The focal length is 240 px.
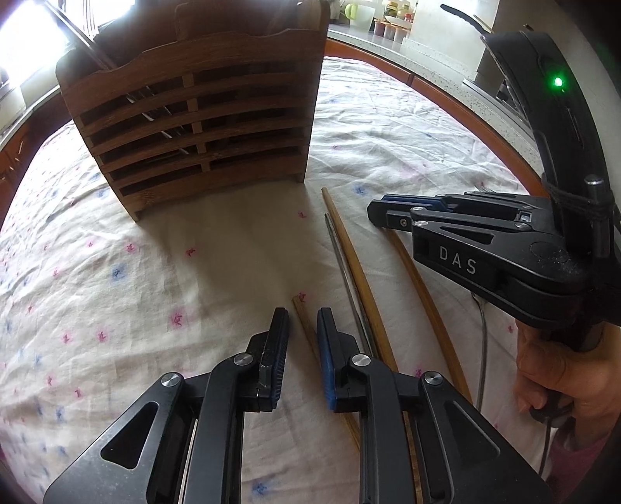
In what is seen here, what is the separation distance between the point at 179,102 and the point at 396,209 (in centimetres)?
14.5

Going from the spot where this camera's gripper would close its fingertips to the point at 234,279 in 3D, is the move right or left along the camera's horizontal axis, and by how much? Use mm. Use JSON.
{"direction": "left", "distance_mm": 37}

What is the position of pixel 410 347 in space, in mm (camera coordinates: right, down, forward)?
(65, 55, 122)

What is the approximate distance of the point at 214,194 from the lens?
16.7 centimetres

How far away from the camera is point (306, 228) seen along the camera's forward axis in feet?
0.520

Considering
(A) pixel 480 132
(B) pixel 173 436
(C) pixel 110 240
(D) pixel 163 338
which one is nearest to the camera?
(B) pixel 173 436

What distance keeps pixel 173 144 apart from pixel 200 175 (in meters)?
0.032

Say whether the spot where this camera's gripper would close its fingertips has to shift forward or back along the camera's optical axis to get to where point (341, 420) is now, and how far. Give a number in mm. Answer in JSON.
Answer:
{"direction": "back", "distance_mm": 30}

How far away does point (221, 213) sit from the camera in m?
0.159

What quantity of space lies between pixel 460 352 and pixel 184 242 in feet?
0.642

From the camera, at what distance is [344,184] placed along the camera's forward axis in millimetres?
184

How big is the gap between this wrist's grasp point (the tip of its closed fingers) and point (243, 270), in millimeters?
42

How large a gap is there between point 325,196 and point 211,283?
3.95 inches

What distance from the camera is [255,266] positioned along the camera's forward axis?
14.1 centimetres

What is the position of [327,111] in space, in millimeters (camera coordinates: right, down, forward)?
(35, -173, 251)

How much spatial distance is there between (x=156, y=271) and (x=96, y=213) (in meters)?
0.101

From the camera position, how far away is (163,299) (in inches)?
4.89

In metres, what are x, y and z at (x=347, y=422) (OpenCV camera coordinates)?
(0.025, 0.087, 0.100)

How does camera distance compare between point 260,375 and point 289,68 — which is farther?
point 289,68

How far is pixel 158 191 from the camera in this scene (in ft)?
0.464

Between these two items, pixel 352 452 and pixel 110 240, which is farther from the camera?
pixel 110 240

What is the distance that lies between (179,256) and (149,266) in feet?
0.073

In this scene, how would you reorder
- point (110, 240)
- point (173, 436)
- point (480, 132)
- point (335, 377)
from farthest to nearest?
1. point (480, 132)
2. point (110, 240)
3. point (335, 377)
4. point (173, 436)

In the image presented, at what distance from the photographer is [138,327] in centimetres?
11.3

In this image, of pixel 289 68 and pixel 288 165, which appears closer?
pixel 289 68

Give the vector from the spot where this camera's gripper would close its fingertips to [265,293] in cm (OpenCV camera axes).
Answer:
(-1.9, -1.3, 0.3)

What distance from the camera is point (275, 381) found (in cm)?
6.9
